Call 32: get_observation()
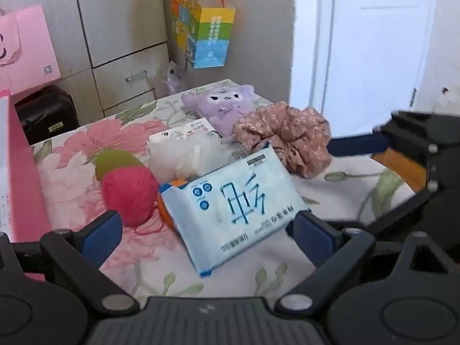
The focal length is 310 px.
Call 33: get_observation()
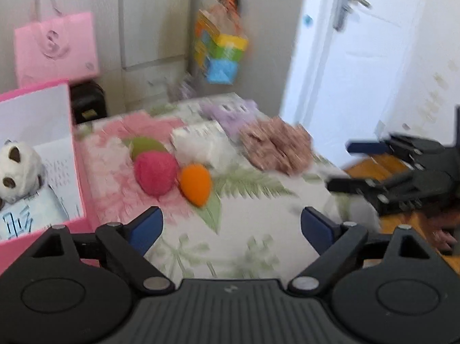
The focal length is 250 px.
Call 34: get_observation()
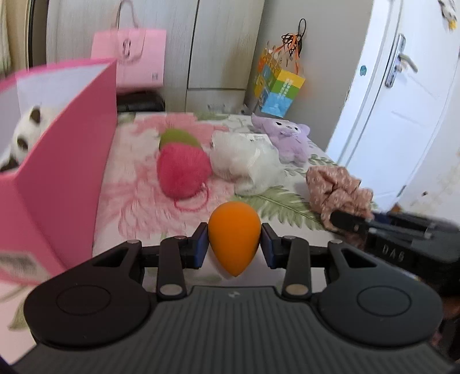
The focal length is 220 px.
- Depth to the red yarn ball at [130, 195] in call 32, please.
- ~11 in
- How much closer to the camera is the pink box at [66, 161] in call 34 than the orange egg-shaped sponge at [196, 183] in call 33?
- 8 in
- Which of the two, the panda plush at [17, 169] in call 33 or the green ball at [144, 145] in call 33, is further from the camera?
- The green ball
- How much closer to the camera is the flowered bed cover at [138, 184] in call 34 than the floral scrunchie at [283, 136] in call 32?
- 5 in
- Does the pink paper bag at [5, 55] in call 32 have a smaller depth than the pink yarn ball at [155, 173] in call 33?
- No
